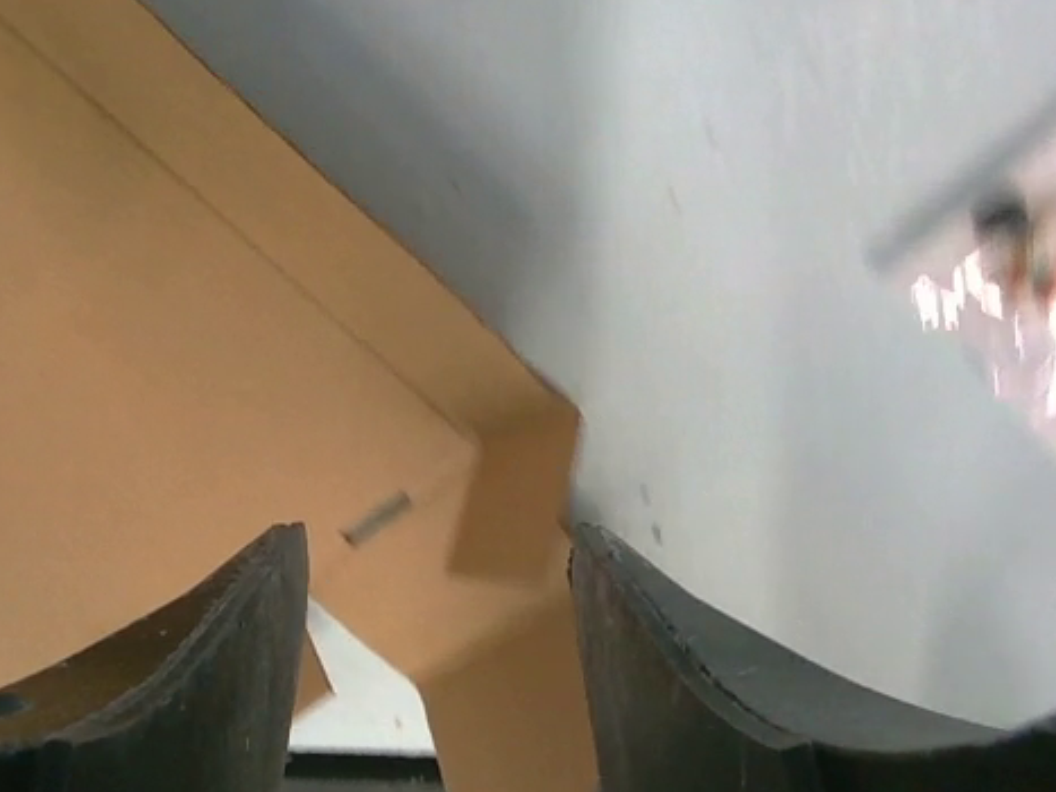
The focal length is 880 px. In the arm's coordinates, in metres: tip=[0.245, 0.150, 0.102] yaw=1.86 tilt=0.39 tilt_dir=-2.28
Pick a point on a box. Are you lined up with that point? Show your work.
Box: at (80, 331)
Going straight down, the gripper lands at: (506, 313)
Offset right in the image ≈ -0.120 m
Offset up in the image ≈ -0.015 m
Image right, in the arm's axes = (cos(yaw), sin(yaw)) = (cos(1.86), sin(1.86)) = (-0.285, 0.958)
Image up, in the arm's axes = (-sin(yaw), cos(yaw)) = (-0.958, -0.285)
Move = offset right × image right + offset up × image up = -0.120 × (-0.285, 0.958) + (-0.015) × (-0.958, -0.285) = (0.049, -0.111) m
New position = tip + move = (0.245, 0.150) + (0.049, -0.111) = (0.294, 0.039) m
Distance to move = √(0.049² + (-0.111)²) = 0.121 m
Lined up (within 0.02 m)? 0.121 ≥ 0.02, so no
